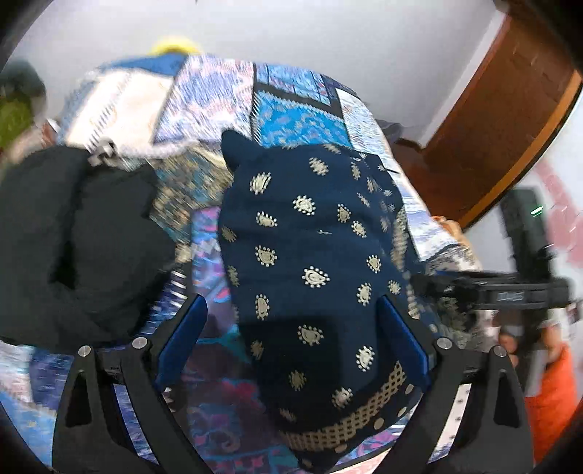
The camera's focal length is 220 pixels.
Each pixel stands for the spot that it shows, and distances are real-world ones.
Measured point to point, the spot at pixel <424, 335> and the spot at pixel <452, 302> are 0.145 meters apart.
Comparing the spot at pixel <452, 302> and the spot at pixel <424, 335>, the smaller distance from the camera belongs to the spot at pixel <424, 335>.
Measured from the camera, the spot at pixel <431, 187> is 1.554 meters away.
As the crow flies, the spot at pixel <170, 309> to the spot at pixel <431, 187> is 1.920 meters.
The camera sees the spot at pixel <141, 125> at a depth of 0.275 meters.
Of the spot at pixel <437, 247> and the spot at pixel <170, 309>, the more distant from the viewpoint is the spot at pixel <437, 247>.
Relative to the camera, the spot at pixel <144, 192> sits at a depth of 0.205 meters.
